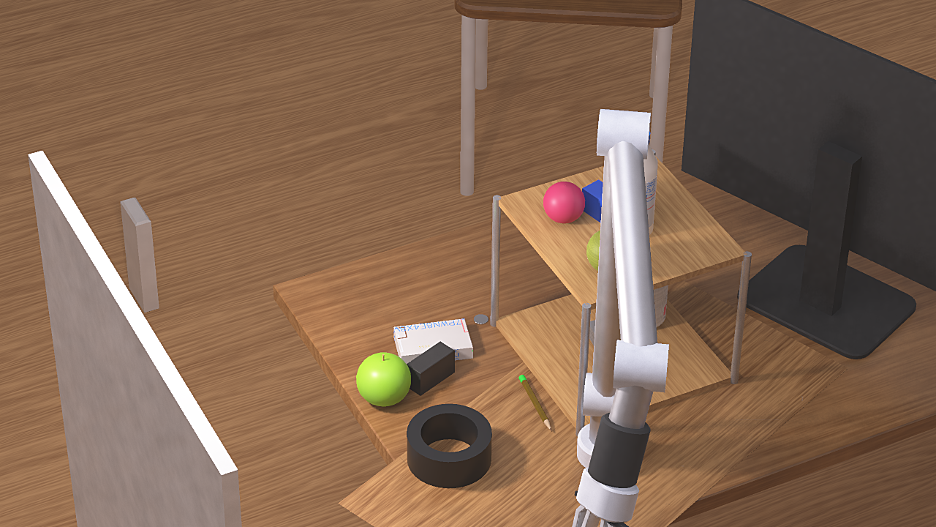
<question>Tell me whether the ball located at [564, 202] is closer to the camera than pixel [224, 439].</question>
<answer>Yes</answer>
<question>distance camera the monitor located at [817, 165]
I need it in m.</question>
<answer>3.29</answer>
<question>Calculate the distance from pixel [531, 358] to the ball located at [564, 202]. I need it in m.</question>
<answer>0.27</answer>
